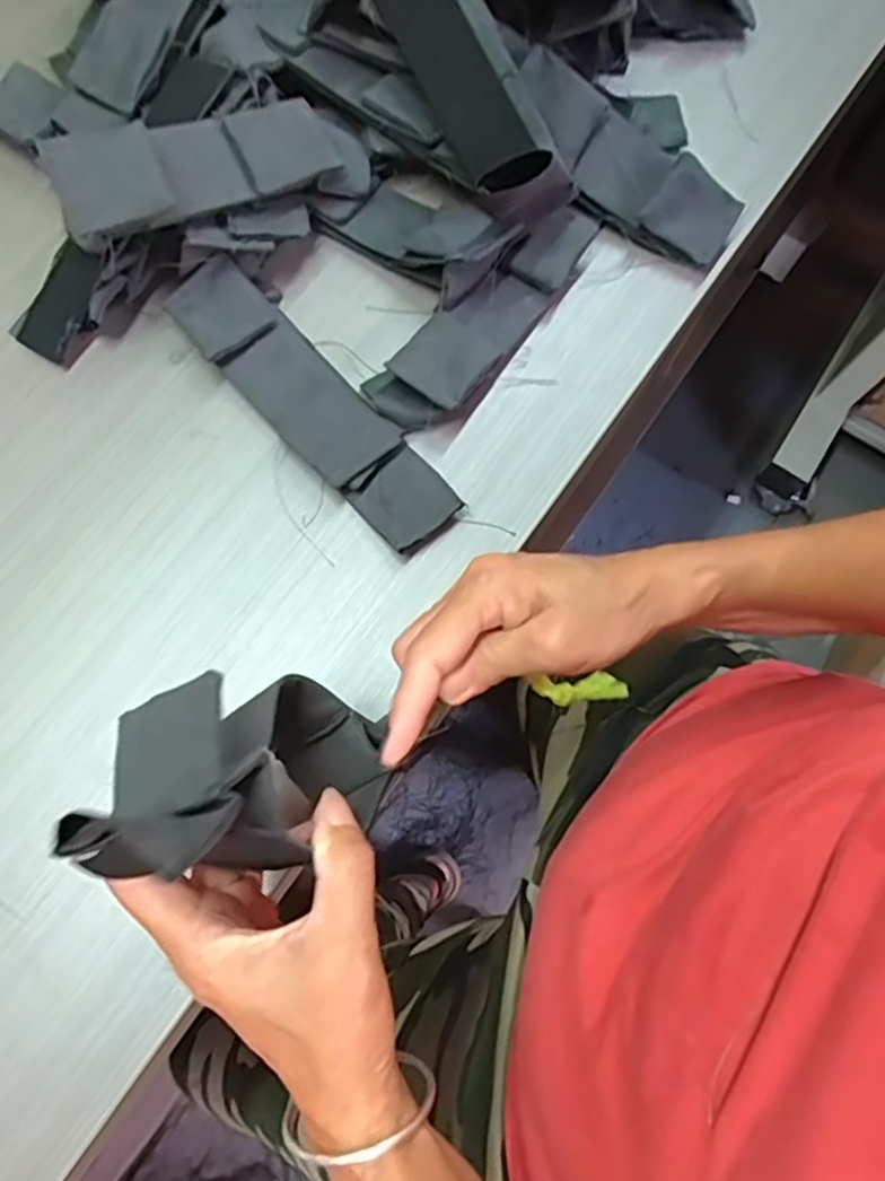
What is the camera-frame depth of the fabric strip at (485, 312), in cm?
40.5
